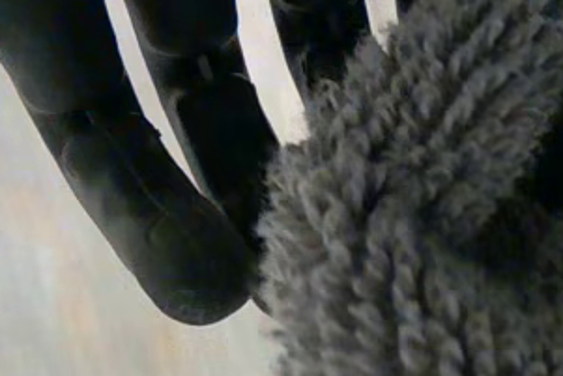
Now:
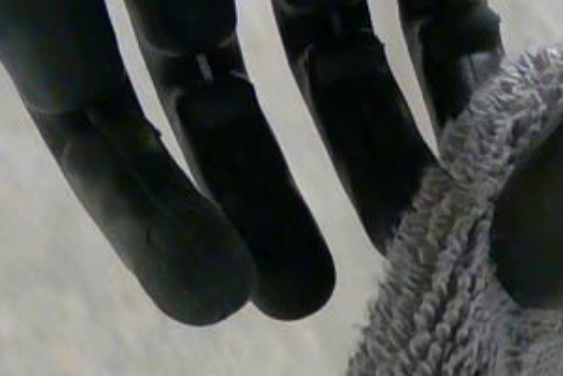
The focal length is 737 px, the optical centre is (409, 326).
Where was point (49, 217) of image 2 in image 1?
out of view
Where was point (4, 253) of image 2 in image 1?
out of view
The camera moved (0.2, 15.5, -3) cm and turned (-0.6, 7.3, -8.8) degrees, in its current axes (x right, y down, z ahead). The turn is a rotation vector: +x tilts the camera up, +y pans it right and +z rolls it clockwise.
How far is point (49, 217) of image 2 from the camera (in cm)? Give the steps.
Match in image 1: out of view, so can't triangulate
Estimated depth ≈ 54.4 cm
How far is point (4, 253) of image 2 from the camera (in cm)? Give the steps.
Match in image 1: out of view, so can't triangulate
Estimated depth ≈ 53.3 cm
